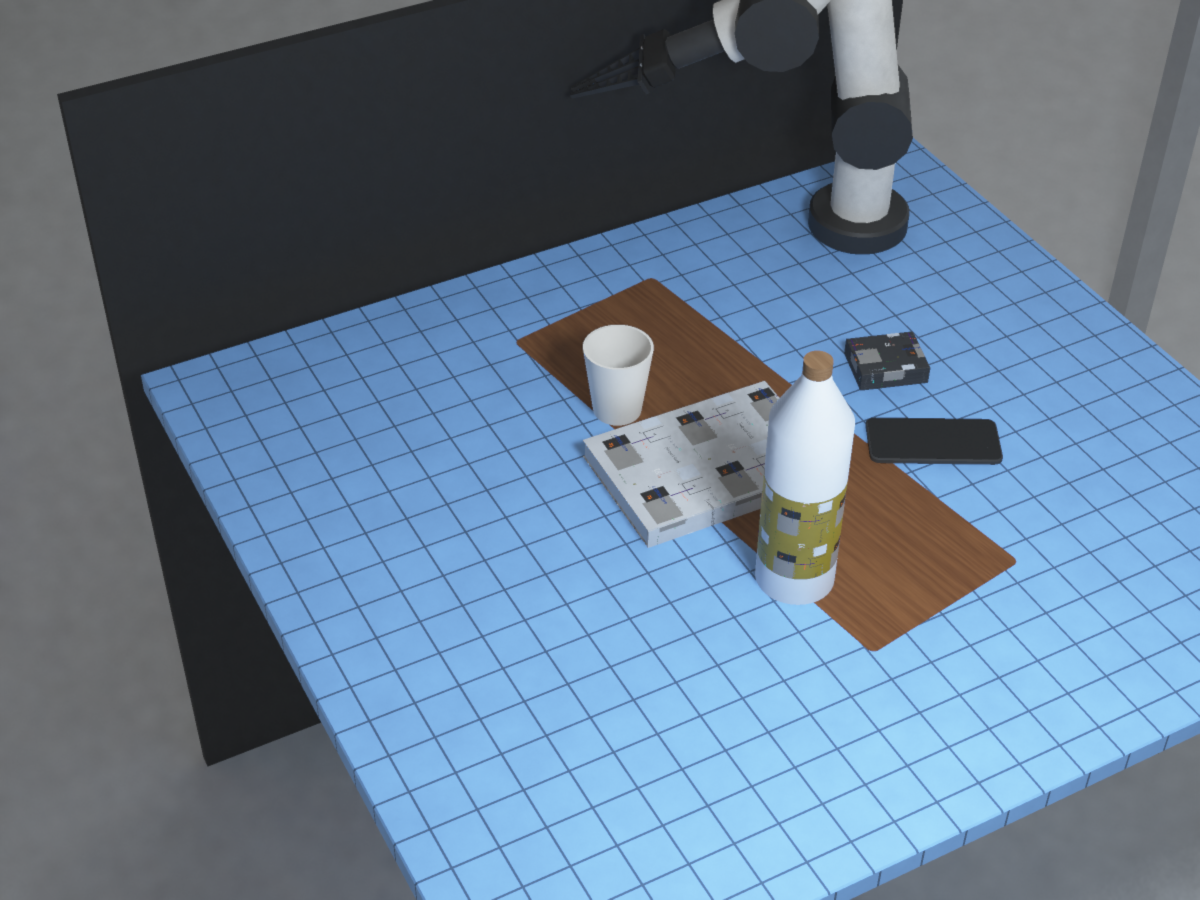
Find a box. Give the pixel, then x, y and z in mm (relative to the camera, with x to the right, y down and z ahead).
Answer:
(887,360), at (356, -111, 2303)

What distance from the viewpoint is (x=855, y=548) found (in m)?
2.10

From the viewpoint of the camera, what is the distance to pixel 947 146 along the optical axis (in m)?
4.26

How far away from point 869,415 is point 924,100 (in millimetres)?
2324

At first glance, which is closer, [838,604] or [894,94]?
[838,604]

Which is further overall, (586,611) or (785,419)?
(586,611)

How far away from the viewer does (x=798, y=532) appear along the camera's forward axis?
1.96 m

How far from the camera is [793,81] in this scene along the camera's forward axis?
2648 millimetres

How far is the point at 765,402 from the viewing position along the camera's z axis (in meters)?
2.24

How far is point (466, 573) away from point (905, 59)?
2.85 metres

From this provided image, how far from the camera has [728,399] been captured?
7.367 feet

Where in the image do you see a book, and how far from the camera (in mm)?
(687,464), 2160 mm

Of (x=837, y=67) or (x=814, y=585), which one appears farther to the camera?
(x=837, y=67)

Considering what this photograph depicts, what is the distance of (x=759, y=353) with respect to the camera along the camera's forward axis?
2.35 m

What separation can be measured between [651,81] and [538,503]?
23.46 inches

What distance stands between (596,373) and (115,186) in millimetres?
618

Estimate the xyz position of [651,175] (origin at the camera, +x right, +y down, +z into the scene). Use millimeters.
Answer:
(73, -387, 2628)

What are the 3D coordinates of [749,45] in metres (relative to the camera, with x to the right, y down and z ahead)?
(0.185, -0.500, 2.302)

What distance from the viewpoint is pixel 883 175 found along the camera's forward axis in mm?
2458
